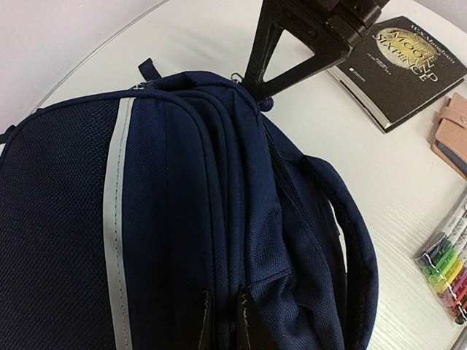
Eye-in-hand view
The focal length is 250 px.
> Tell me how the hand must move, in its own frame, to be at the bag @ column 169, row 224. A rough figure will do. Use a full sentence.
Your fingertips get to the bag if you move the hand 1 in left, 1 in up and 1 in forward.
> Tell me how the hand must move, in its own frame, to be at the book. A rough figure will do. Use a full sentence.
Your fingertips get to the book if you move the hand 9 in right, 4 in up and 9 in forward.
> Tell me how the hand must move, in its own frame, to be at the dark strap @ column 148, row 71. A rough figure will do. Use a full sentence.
Your fingertips get to the dark strap @ column 148, row 71 if you move the hand 5 in left, 3 in up and 12 in forward.
